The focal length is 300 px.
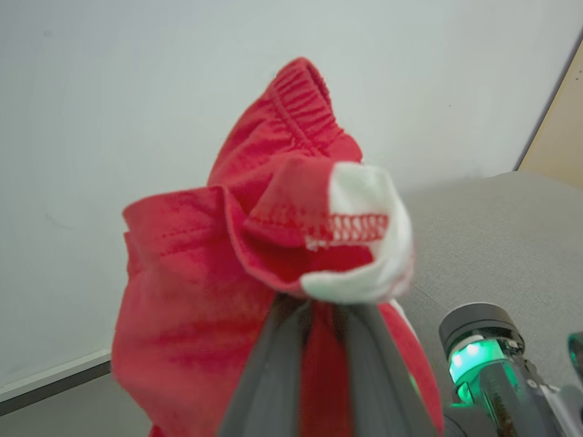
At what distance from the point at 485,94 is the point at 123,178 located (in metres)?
1.099

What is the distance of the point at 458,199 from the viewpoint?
71.8 cm

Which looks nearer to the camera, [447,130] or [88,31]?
[88,31]

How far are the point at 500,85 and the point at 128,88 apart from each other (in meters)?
1.139

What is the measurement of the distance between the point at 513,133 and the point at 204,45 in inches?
54.78

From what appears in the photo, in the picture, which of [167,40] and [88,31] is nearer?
[88,31]

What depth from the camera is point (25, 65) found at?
359 mm

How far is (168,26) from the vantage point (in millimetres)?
420

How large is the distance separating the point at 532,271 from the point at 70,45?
0.781 m

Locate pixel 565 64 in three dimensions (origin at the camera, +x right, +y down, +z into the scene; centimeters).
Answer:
(124.9, -71.1, 122.6)

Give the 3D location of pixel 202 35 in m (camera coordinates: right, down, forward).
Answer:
(-0.129, -0.268, 0.448)

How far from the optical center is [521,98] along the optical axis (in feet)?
3.715

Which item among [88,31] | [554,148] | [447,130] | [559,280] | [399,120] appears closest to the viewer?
[88,31]

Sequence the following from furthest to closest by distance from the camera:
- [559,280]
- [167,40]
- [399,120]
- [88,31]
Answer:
[399,120] > [559,280] > [167,40] > [88,31]

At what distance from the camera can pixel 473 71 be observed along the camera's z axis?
0.854 m

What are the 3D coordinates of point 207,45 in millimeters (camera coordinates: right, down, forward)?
(-124, -259, 458)

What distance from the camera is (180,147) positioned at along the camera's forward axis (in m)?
0.505

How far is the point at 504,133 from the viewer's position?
1199mm

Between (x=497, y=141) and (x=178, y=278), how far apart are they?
147.4 cm

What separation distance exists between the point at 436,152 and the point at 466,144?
7.83 inches

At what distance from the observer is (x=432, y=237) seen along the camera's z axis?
573mm

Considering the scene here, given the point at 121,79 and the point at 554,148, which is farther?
the point at 554,148

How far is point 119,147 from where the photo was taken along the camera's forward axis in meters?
0.455
